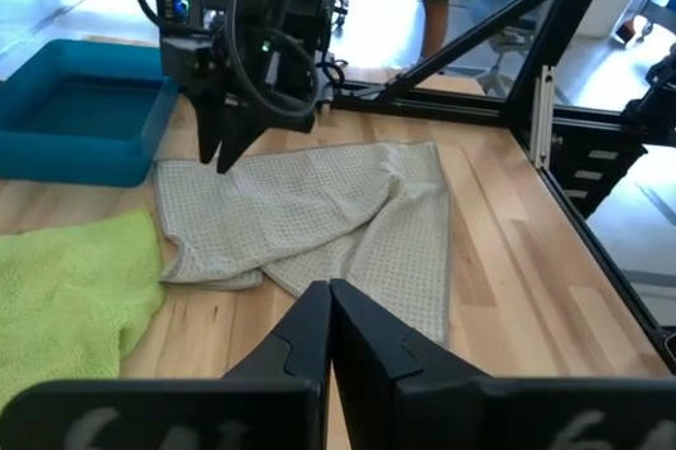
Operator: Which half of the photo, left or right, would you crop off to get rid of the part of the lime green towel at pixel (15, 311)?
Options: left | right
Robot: left
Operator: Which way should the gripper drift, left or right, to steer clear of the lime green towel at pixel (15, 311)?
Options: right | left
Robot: right
